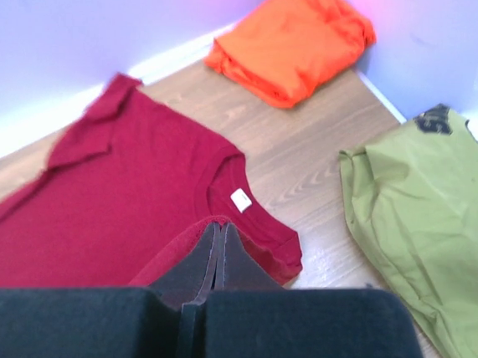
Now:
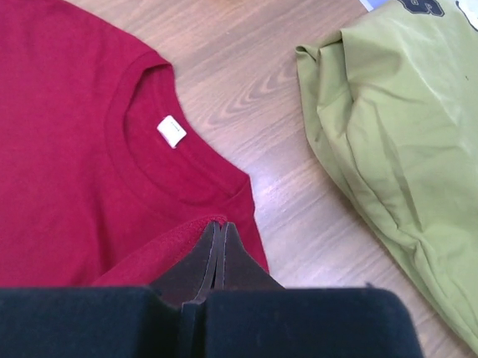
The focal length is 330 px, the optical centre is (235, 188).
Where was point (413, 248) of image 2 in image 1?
[434, 317]
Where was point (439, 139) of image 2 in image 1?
[446, 227]
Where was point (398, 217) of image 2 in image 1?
[419, 290]
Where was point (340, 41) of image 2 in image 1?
[365, 153]
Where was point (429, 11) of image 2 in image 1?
[438, 130]
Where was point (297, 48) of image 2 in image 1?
[340, 152]
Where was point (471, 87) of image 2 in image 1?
[477, 188]
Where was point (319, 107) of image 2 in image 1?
[353, 198]
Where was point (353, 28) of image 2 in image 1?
[375, 145]
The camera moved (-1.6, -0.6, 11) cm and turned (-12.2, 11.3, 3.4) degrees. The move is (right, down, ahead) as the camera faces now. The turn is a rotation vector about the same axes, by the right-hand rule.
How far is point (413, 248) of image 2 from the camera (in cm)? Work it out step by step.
Same point in image 1: (434, 317)
Lens distortion: small
Without the rotation = (434, 317) rotated by (12.2, -11.3, -3.4) degrees = (350, 225)
Shift in x = 350 - 413 = -63 px
Pixels from centre = 350 - 235 = 115 px
Depth = (focal length * move right - pixels from centre * move ahead) / shift = (330 * (-1.6) - 115 * 11) / (-63) = (-528 - 1265) / (-63) = -1793 / (-63) = 28.5 cm
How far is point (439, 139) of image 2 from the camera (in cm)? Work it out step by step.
Same point in image 1: (446, 227)
Lens distortion: small
Without the rotation = (446, 227) rotated by (12.2, -11.3, -3.4) degrees = (363, 146)
Shift in x = 363 - 439 = -76 px
Pixels from centre = 363 - 235 = 128 px
Depth = (focal length * move right - pixels from centre * move ahead) / shift = (330 * (-1.6) - 128 * 11) / (-76) = (-528 - 1408) / (-76) = -1936 / (-76) = 25.5 cm
